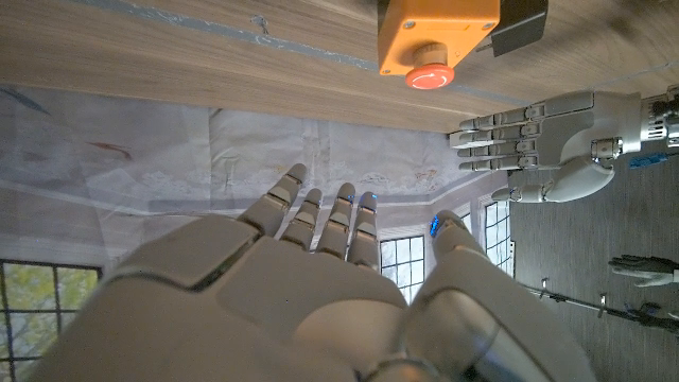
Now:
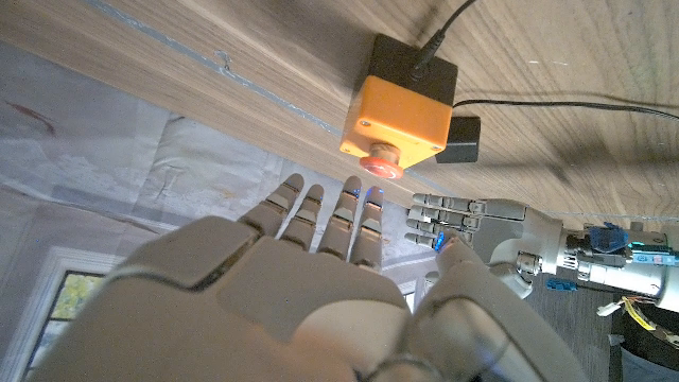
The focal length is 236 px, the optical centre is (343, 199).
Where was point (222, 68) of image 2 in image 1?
[258, 36]
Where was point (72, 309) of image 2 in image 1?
hidden
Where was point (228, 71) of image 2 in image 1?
[264, 37]
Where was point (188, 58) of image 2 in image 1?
[225, 39]
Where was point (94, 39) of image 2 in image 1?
[140, 54]
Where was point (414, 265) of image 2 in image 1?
[466, 188]
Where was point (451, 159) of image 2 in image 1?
[510, 46]
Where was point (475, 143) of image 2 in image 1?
[543, 14]
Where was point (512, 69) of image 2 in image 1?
out of view
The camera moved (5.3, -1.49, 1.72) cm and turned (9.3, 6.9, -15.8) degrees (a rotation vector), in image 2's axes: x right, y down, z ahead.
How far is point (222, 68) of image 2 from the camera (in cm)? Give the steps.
Match in image 1: (258, 36)
Lens distortion: small, but non-square pixels can throw off triangulation
Depth by eye ~ 27.3 cm
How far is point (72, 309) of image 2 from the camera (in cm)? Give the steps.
Match in image 1: hidden, so can't triangulate
Depth by eye ~ 38.8 cm
